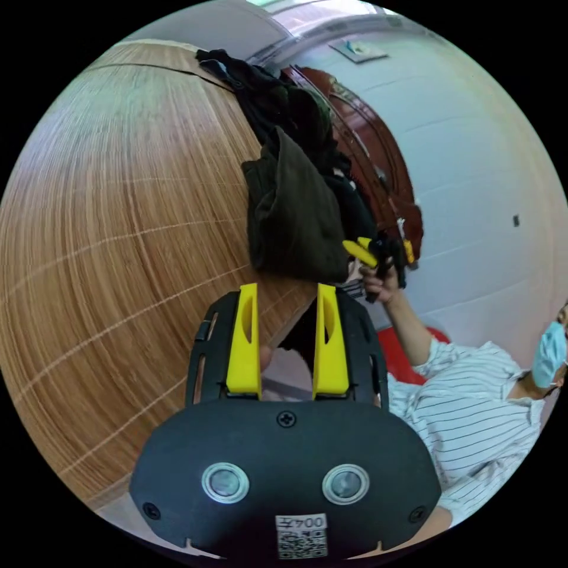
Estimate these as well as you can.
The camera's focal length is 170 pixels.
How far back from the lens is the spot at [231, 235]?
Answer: Estimated at 273 millimetres.
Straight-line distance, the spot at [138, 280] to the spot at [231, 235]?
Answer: I'd say 173 millimetres.
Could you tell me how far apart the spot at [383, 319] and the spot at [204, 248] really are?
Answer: I get 2219 millimetres.
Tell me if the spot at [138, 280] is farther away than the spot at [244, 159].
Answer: no
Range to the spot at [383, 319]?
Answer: 1910 millimetres.
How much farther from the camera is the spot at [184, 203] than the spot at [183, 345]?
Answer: Something like 39 millimetres.
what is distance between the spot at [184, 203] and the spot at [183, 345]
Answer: It comes to 202 millimetres.
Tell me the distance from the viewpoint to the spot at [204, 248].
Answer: About 223 millimetres from the camera.
